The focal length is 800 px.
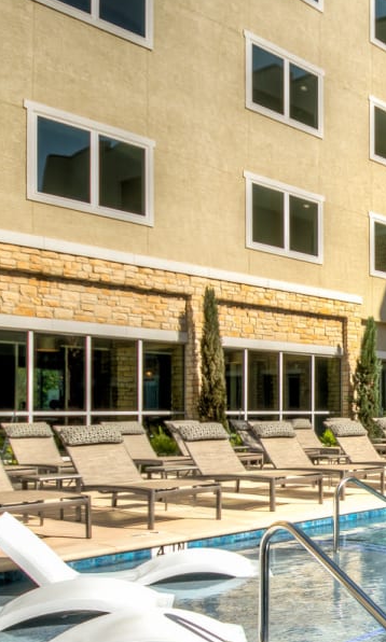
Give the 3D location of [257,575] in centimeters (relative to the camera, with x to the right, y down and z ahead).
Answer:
(51, 202, 620)

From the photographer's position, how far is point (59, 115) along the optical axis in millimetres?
14187

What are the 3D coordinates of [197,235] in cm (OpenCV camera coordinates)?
(10, -170, 1621)

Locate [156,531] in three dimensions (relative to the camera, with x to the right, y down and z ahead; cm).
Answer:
(-35, 202, 754)

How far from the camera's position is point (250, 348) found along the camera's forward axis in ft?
56.2

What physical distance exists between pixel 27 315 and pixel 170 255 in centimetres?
340

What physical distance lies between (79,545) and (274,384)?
36.7ft

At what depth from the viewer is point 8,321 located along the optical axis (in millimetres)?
13184

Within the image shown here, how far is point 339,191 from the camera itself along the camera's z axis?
1945 cm

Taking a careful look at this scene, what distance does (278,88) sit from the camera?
18.3 m

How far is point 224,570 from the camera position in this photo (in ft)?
19.4

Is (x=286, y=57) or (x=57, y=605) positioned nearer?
(x=57, y=605)

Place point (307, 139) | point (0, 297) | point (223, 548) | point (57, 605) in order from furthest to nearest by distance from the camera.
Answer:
point (307, 139)
point (0, 297)
point (223, 548)
point (57, 605)

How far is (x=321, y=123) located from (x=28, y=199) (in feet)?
27.8

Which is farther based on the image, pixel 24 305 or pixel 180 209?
pixel 180 209

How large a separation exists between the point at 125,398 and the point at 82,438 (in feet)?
20.0

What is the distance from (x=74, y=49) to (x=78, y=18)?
0.55m

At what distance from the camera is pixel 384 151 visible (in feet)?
69.0

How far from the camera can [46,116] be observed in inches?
552

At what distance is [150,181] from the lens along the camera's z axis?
609 inches

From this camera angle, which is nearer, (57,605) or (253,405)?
(57,605)

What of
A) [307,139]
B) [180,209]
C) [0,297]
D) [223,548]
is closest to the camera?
[223,548]

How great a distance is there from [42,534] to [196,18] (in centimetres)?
1234
